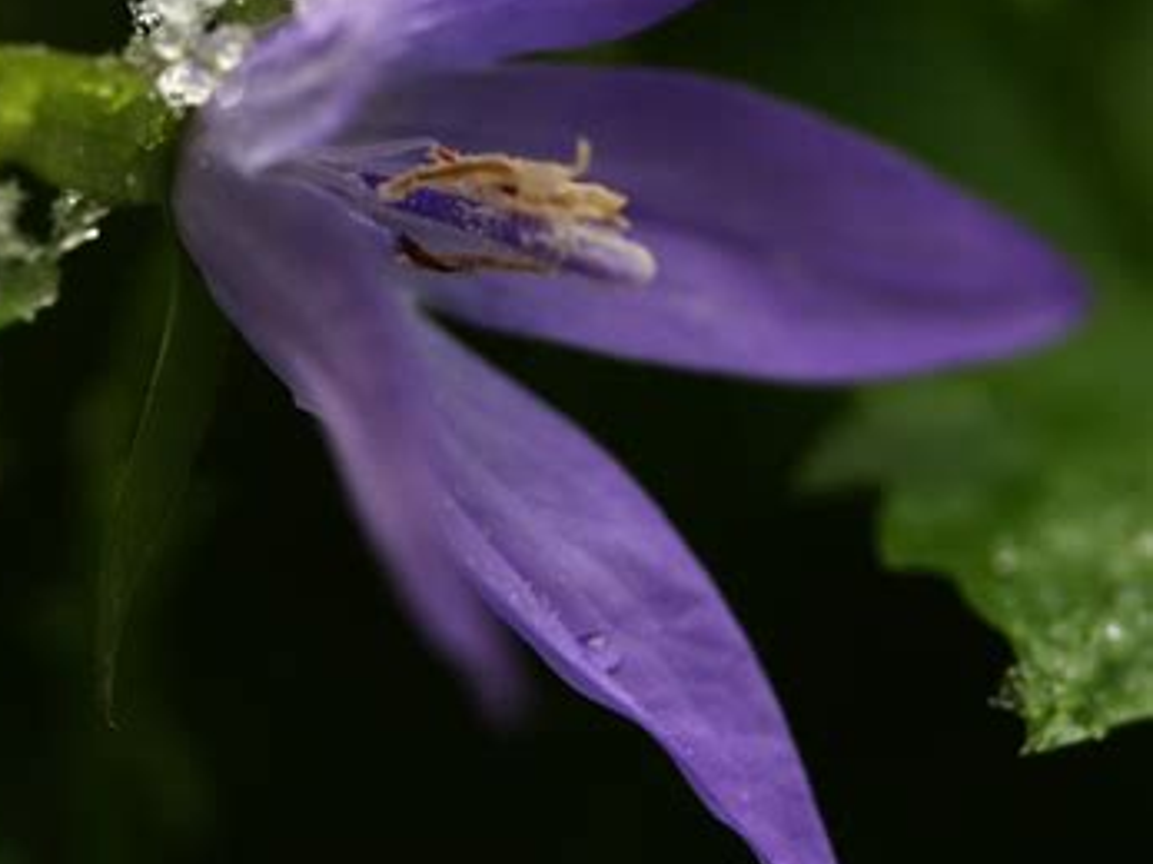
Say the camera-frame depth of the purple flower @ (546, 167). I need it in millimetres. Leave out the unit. 94
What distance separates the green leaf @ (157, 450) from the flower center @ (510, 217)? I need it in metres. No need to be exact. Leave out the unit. 0.01
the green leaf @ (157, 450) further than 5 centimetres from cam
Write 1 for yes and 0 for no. 1
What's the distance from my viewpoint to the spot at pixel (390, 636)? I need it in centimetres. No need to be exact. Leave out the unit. 11
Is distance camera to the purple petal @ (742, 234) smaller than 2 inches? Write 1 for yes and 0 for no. 0
